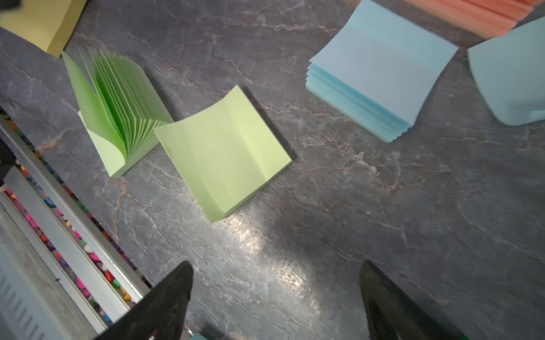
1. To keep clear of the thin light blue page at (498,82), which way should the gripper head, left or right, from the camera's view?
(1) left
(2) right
1
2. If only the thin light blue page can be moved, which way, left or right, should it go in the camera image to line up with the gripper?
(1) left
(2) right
1
